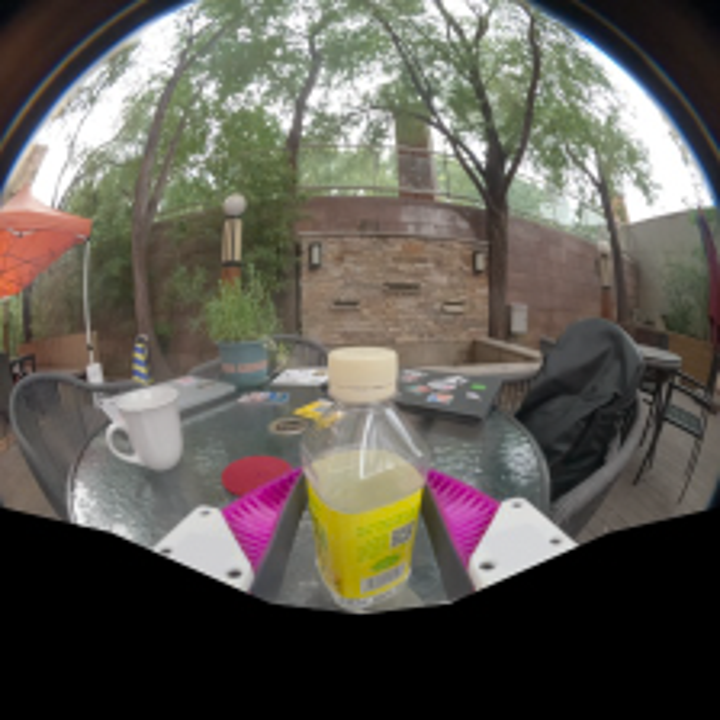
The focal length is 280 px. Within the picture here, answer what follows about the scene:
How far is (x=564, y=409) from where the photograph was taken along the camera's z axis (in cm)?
45.6

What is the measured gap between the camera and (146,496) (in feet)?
0.676

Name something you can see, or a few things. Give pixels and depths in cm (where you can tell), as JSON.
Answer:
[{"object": "low brick wall", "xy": [393, 284]}, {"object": "black backpack", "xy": [583, 403], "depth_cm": 40.7}, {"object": "clear plastic bottle", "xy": [364, 493]}, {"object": "small red cup", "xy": [252, 474], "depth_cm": 29.1}, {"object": "white ceramic mug", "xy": [146, 429], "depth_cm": 24.0}, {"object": "round glass-topped patio table", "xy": [146, 483]}]

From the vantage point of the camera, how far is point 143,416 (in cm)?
23.5

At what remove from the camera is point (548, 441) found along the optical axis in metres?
0.453

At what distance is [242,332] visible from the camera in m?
0.633

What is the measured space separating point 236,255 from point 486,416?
2.540 meters

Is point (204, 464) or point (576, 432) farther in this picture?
point (576, 432)

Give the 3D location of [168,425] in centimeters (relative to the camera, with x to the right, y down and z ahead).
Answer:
(-22.6, 7.9, 26.4)

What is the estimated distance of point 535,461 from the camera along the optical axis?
0.299 meters

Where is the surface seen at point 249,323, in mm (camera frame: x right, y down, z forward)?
(-271, -85, 636)

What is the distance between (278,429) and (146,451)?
219mm

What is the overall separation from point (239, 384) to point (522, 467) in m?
0.613

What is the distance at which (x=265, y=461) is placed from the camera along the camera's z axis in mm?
323

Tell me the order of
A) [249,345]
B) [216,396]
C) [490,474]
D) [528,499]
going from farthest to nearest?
[249,345] > [216,396] > [490,474] > [528,499]

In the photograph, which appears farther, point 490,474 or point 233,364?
point 233,364

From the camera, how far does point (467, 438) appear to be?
389 millimetres

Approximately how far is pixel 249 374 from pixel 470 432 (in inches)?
20.13
